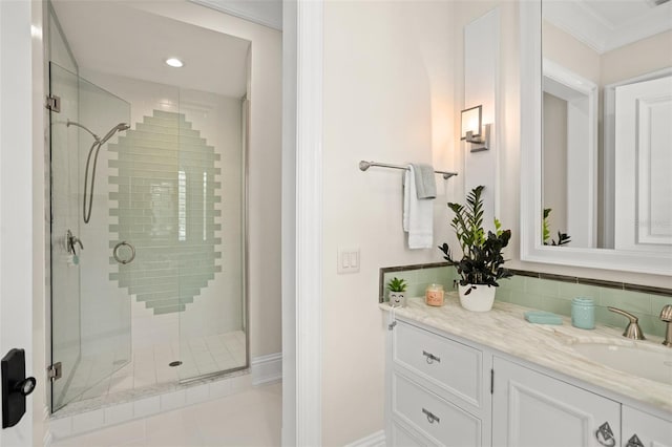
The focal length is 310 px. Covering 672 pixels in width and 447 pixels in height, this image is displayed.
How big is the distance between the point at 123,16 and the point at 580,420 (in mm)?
3208

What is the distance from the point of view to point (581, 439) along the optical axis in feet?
2.96

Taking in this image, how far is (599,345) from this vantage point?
1.12m

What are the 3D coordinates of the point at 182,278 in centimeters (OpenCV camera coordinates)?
(-144, 52, 289)

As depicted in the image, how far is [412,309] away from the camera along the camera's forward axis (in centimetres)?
150

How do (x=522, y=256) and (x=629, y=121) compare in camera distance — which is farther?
(x=522, y=256)

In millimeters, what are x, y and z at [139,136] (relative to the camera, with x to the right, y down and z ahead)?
(-1688, -743, 2643)

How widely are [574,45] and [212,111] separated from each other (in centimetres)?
282

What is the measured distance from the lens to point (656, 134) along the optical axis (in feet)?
3.81

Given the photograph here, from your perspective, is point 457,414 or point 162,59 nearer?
point 457,414

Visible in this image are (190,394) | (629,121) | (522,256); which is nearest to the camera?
(629,121)

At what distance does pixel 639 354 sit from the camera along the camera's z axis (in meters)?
1.07

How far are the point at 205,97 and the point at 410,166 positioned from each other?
2.35 meters

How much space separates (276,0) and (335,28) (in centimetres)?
125

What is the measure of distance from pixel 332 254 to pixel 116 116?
2231 mm

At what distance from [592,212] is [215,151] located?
113 inches

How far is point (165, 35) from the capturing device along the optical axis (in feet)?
7.64

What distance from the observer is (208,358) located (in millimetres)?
2617

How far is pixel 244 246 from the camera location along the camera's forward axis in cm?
290

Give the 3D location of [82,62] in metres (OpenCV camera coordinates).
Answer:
(-2.13, -1.36, 2.59)

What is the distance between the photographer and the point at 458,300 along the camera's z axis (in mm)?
1668

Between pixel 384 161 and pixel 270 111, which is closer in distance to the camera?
pixel 384 161

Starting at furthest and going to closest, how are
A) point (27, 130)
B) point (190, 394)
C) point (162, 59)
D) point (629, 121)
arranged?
1. point (162, 59)
2. point (190, 394)
3. point (629, 121)
4. point (27, 130)
